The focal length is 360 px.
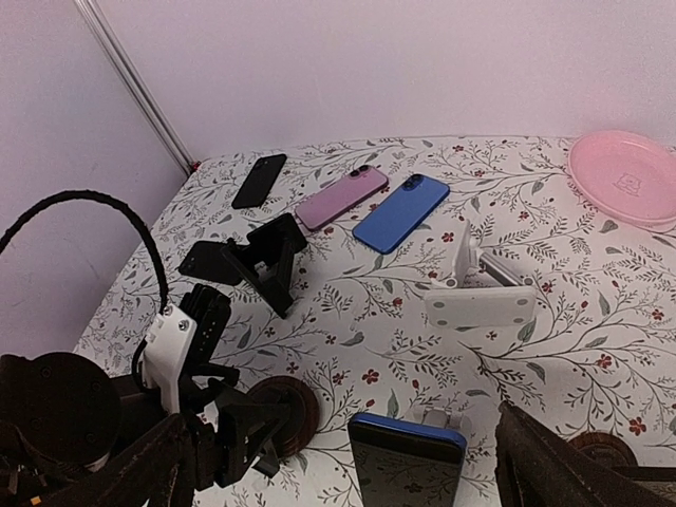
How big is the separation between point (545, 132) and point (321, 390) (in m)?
0.515

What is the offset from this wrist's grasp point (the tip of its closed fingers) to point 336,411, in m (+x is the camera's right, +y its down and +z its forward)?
(-0.004, 0.111, 0.250)

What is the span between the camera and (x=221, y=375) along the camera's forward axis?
0.980 feet

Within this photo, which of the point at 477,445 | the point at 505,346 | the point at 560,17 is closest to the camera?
the point at 477,445

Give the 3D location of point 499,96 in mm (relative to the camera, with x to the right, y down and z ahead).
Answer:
(251, -243, 491)

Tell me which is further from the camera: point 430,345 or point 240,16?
point 240,16

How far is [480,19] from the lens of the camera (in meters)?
0.408

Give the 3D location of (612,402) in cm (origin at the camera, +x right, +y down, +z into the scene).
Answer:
(25.7, 14.2, 25.0)

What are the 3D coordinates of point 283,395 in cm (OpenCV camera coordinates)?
(-5.8, 15.0, 35.2)

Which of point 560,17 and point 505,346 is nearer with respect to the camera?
point 505,346

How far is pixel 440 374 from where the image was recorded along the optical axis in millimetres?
335

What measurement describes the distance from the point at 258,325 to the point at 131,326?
260 millimetres

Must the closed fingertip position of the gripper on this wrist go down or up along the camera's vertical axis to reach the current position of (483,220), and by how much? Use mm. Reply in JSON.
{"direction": "up", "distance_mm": 93}

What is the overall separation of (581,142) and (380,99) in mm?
336

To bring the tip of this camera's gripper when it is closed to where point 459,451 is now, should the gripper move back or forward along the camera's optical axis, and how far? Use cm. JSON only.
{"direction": "forward", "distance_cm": 7.3}

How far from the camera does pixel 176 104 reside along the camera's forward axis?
0.717m

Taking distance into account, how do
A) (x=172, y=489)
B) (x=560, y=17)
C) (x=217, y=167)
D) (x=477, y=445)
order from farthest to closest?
(x=217, y=167) → (x=560, y=17) → (x=477, y=445) → (x=172, y=489)

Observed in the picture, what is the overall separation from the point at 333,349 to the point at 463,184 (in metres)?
0.297

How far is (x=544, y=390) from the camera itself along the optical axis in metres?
0.285

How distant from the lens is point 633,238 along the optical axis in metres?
0.343

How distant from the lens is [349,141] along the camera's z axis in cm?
66.8

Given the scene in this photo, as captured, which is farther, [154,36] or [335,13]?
[154,36]

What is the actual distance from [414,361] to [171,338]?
9.41 inches

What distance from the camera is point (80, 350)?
0.535 m

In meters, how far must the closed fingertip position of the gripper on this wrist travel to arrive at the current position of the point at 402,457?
0.122

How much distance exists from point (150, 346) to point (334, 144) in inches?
21.46

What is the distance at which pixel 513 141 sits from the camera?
0.524 m
